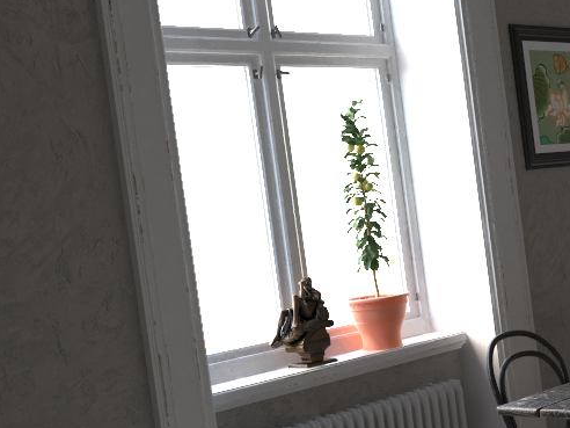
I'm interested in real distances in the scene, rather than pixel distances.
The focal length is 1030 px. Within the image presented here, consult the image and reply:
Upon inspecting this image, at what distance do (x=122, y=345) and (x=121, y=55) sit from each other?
0.85 metres

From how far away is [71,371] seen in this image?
2.98m

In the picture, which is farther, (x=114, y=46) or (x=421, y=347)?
(x=421, y=347)

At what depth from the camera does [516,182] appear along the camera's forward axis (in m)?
4.17

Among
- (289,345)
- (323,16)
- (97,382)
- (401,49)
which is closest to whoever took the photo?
(97,382)

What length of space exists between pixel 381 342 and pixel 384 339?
2 centimetres

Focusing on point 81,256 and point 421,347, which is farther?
point 421,347

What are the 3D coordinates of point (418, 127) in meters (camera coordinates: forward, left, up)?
(4.30, -0.56, 0.37)

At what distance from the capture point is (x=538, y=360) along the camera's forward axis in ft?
13.6

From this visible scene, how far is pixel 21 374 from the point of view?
2.90 metres

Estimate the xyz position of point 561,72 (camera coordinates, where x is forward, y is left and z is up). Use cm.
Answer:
(447, -122, 63)

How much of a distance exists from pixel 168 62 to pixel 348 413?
141 cm

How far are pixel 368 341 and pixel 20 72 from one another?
5.56ft

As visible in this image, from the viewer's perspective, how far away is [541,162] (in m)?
4.31

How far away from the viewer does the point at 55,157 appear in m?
3.02

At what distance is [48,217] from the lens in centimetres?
299

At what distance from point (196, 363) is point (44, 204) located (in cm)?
65

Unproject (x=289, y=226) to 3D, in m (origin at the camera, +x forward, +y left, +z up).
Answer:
(3.95, -0.02, -0.05)

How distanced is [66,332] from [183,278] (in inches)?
15.4

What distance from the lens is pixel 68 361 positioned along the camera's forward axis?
2982 mm

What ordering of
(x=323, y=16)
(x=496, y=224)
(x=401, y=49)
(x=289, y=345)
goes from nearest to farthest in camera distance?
(x=289, y=345), (x=496, y=224), (x=401, y=49), (x=323, y=16)

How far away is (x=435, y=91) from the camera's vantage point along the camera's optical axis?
13.8 ft

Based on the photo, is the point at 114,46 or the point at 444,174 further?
the point at 444,174
